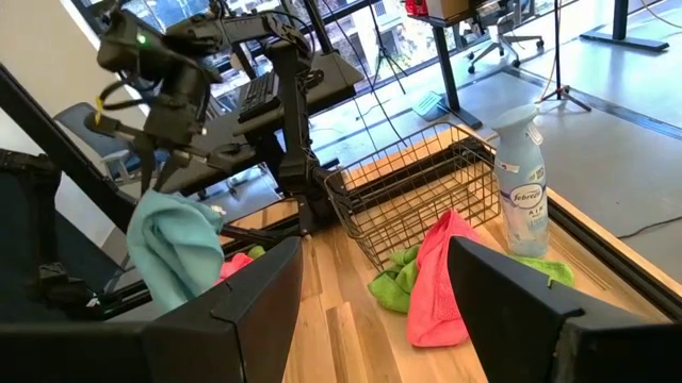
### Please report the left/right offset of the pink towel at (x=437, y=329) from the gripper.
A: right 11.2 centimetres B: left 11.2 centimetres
A

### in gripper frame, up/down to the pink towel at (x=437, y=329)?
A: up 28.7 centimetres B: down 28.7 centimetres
B

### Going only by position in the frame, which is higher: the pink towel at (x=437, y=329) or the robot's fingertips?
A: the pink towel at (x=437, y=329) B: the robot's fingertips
B

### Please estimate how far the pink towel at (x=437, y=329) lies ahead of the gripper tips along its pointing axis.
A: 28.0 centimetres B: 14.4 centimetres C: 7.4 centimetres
A

